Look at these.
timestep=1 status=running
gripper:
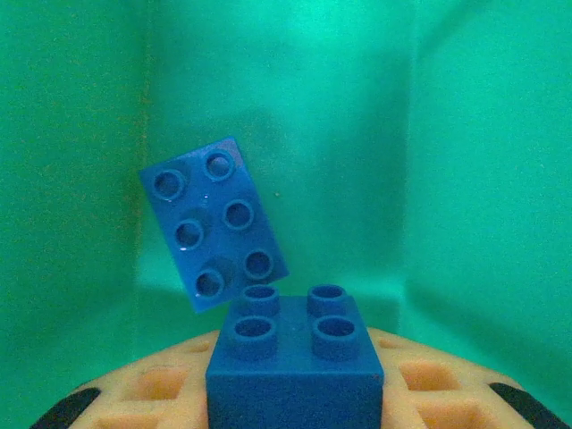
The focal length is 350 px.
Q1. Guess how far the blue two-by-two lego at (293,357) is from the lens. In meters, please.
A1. 0.068 meters.

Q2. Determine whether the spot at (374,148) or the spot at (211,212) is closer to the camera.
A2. The spot at (211,212).

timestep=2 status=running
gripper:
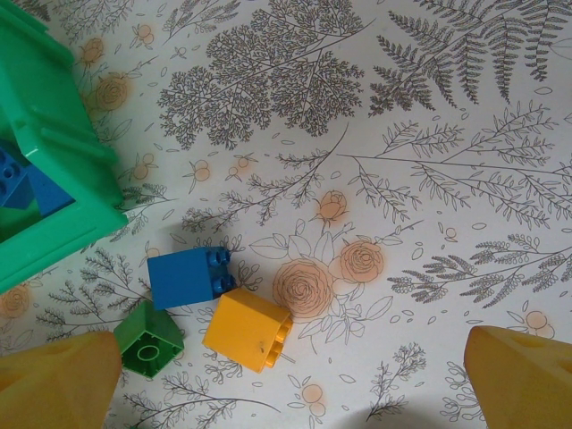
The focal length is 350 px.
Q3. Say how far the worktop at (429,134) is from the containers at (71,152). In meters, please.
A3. 0.217 meters.

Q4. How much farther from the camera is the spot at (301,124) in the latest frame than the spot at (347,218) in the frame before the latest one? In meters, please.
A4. 0.102 meters.

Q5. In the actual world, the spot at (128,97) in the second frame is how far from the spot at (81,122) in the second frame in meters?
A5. 0.038 meters.

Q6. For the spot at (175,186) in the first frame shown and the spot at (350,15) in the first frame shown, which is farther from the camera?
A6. The spot at (350,15) in the first frame shown.

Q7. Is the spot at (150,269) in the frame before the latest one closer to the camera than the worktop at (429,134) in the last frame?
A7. Yes.

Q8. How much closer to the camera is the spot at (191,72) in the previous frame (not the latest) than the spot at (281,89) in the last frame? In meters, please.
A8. 0.112 meters.

